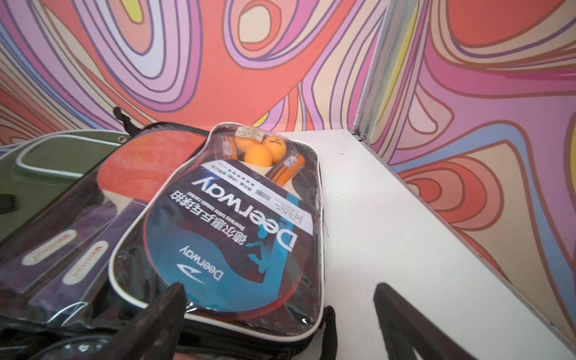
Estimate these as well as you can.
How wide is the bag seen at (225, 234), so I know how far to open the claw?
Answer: I'd put it at 16.9 centimetres.
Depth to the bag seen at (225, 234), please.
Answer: It's 17.9 centimetres away.
